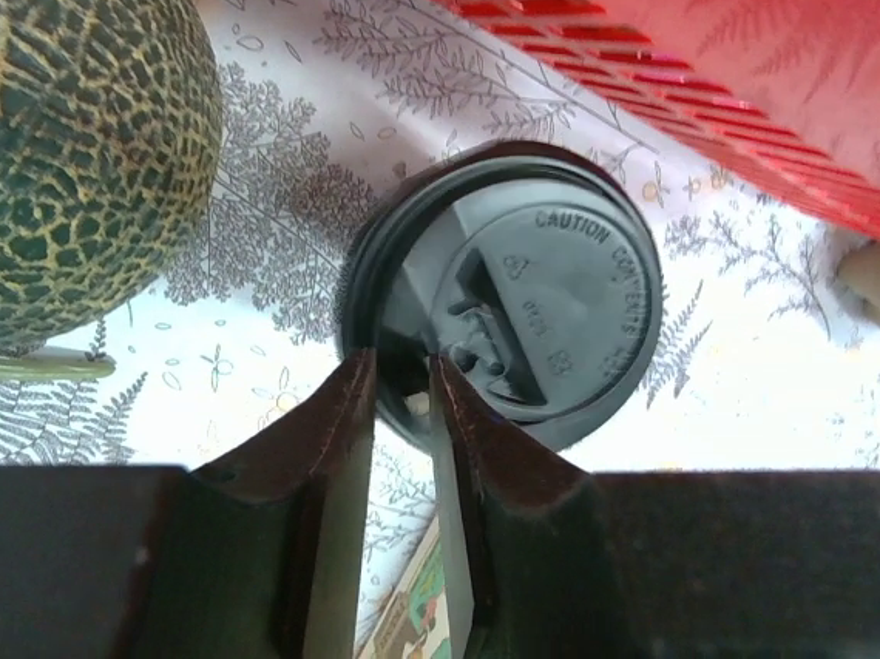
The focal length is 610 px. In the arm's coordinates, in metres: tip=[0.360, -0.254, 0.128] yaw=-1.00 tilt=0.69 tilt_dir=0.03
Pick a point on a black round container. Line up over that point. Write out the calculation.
Black round container: pixel (507, 261)
Going straight down, the gripper lands at: (399, 367)
Offset right in the picture ~ 0.027 m
Offset up in the picture ~ 0.025 m
Picture right, in the arm's axes = (cos(yaw), sin(yaw)) = (cos(-1.00), sin(-1.00)) = (0.540, -0.841)
Picture up, in the arm's axes = (-sin(yaw), cos(yaw)) = (0.841, 0.540)
Move = offset right * picture right + offset up * picture up = 0.027 * (0.540, -0.841) + 0.025 * (0.841, 0.540) = (0.036, -0.009) m
Goal = tip + move = (0.360, -0.254) + (0.036, -0.009) = (0.396, -0.263) m
Distance to move = sqrt(0.036**2 + (-0.009)**2) = 0.037 m
Lined up to begin with (within 0.02 m)? 0.037 >= 0.02, so no
